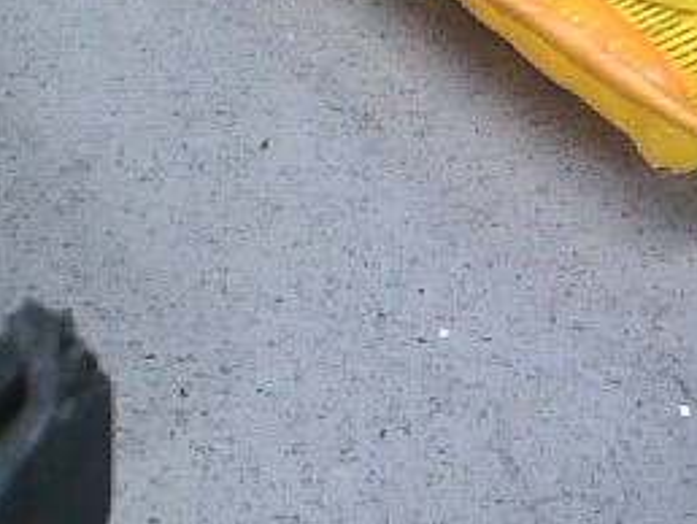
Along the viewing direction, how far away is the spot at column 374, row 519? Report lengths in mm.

About 386 millimetres from the camera.

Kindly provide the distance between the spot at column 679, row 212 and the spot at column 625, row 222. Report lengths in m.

Straight line: 0.022 metres.

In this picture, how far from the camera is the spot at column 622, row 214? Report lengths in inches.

Close to 18.7 inches.

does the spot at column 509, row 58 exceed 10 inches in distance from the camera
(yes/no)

yes

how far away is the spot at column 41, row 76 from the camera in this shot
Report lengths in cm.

Somewhere near 52.0 centimetres.

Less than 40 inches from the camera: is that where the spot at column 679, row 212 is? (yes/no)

yes

